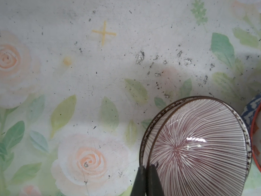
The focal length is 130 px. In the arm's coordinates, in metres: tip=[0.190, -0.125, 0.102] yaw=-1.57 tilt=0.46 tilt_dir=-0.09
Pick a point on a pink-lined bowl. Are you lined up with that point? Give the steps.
Pink-lined bowl: at (195, 149)
Where the gripper would land: (143, 137)
Offset right in the picture ≈ 0.057 m
Offset up in the picture ≈ 0.001 m
Picture right, in the arm's axes = (cos(yaw), sin(yaw)) = (cos(-1.57), sin(-1.57)) = (0.001, -1.000)
Picture up, in the arm's axes = (-sin(yaw), cos(yaw)) = (1.000, 0.001)
Move = offset right · picture right + offset up · picture up = 0.057 · (0.001, -1.000) + 0.001 · (1.000, 0.001) = (0.001, -0.057) m
Target = tip + move = (0.190, -0.125) + (0.001, -0.057) = (0.191, -0.182) m
Distance to move = √(0.001² + (-0.057)²) = 0.057 m
Lined up (within 0.02 m)? 0.057 ≥ 0.02, so no
